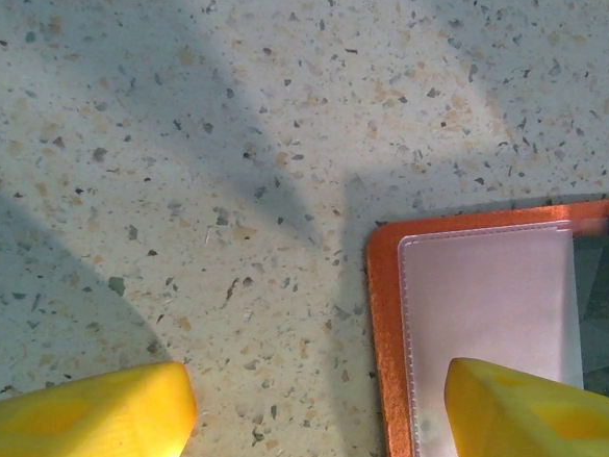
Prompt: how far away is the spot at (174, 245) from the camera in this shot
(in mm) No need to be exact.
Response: 91 mm.

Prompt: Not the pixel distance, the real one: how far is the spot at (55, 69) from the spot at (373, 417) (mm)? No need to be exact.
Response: 109 mm.

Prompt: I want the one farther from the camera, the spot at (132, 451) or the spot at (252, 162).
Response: The spot at (252, 162).

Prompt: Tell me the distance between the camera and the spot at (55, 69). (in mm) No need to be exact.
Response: 87 mm.

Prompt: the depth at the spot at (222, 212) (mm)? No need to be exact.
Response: 94 mm.

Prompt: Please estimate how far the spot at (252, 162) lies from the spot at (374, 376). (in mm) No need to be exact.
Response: 61 mm.

